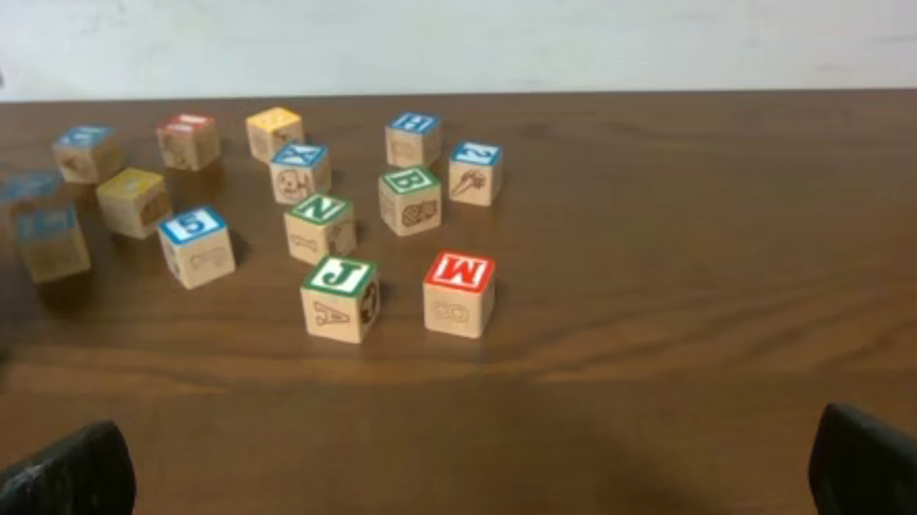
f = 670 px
Prompt: How far is the B-sided cube at (x=342, y=288) laterally from where the fingertips are?
[A] right 5.7 cm [B] left 5.7 cm
Response: B

Prompt: Measured only along the gripper's pointing direction, how far away from the fingertips is the B-sided cube at (x=342, y=288)?
[A] 5.3 cm [B] 8.4 cm [C] 21.4 cm [D] 13.4 cm
Response: C

